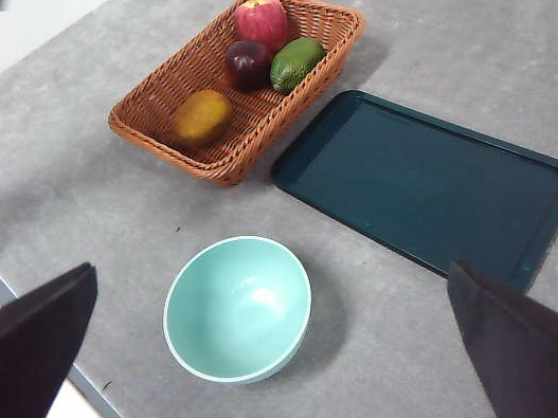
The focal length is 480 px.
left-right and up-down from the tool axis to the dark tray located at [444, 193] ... 16.7 centimeters right, 12.4 centimeters down
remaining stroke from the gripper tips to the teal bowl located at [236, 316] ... 24.2 centimeters
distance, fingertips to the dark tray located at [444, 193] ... 38.0 centimeters
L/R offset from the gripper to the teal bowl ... 3.2 centimeters left
